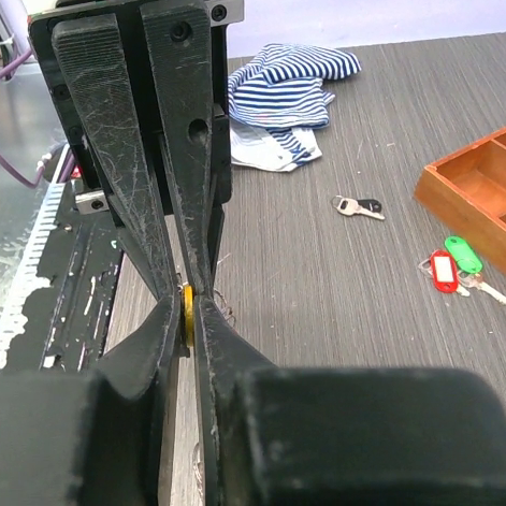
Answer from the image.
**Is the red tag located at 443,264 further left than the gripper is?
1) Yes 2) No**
2) No

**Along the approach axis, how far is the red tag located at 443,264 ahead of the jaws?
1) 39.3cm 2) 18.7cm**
2) 18.7cm

